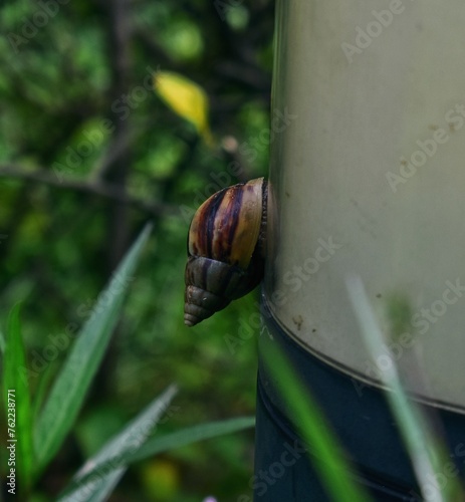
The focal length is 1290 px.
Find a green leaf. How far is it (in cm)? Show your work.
Pixel: (84, 359)
Edges: (38, 468), (149, 225)
Apparent span = sqrt((149 - 38)^2 + (468 - 225)^2) = 267 px
Real span ≈ 11.7 cm
Depth = focal length * real span / apparent span = 1290 * 11.7 / 267 = 56.5 cm
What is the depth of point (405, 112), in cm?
43.7
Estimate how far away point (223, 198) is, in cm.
54.6
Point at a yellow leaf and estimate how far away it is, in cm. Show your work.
Pixel: (185, 100)
Edges: (160, 71), (212, 142)
Apparent span = sqrt((212 - 160)^2 + (142 - 71)^2) = 88 px
Real span ≈ 5.1 cm
Depth = focal length * real span / apparent span = 1290 * 5.1 / 88 = 74.8 cm
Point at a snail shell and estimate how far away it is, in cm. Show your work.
Pixel: (225, 249)
Edges: (193, 325), (251, 180)
Apparent span = sqrt((251 - 193)^2 + (325 - 180)^2) = 156 px
Real span ≈ 6.6 cm
Depth = focal length * real span / apparent span = 1290 * 6.6 / 156 = 54.6 cm
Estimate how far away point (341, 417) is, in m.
0.469
